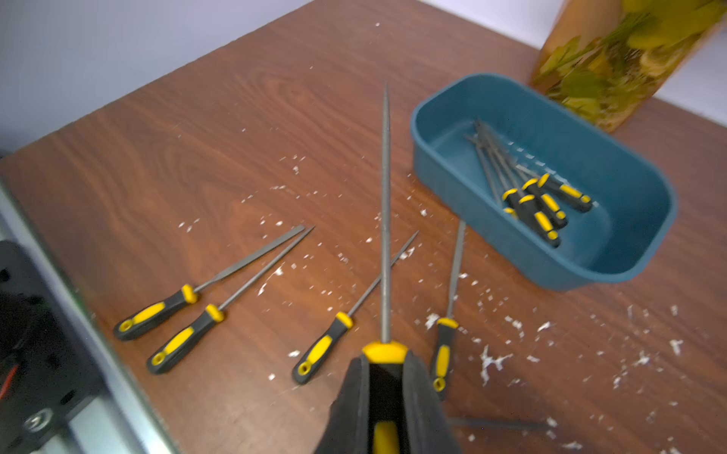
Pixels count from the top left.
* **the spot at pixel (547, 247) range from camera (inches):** 8
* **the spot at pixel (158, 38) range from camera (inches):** 16
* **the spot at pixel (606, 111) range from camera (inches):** 13
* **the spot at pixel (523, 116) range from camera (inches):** 12
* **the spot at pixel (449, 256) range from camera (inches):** 11
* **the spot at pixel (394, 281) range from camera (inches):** 11
